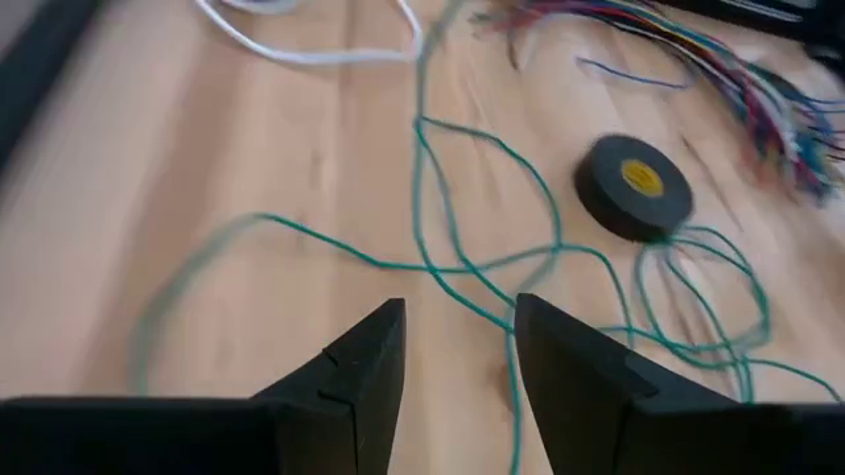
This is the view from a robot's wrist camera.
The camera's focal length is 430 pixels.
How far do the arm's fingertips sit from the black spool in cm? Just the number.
20.3
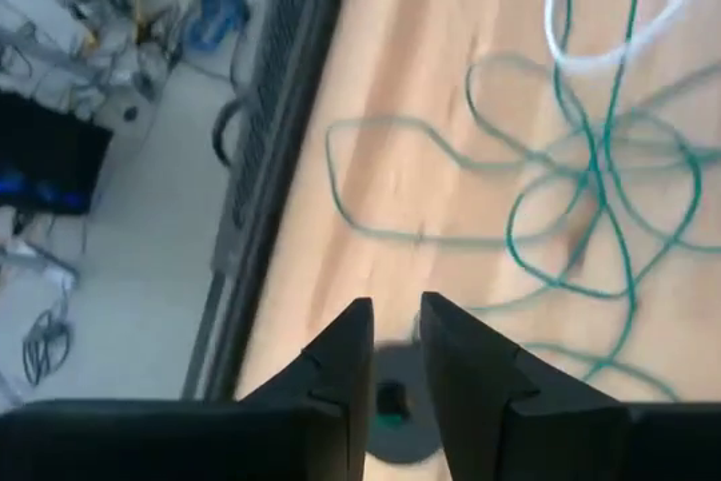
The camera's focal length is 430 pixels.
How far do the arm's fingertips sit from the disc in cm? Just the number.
15.4
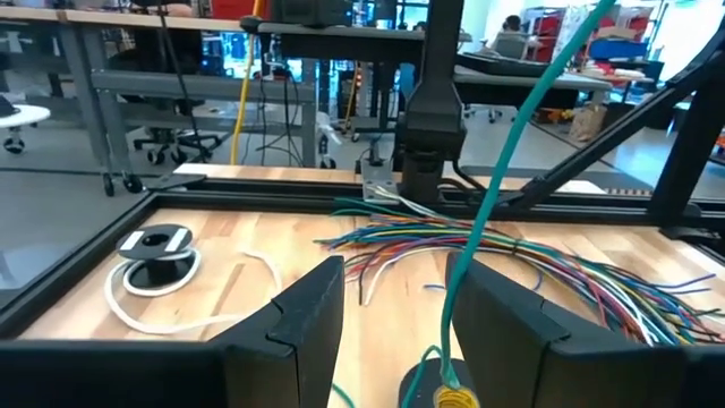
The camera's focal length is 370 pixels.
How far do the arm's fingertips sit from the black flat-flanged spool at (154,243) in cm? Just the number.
34.6
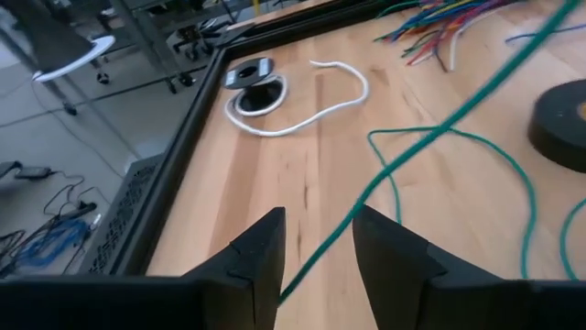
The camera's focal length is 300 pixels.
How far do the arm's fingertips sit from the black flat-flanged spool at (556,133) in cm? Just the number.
17.7
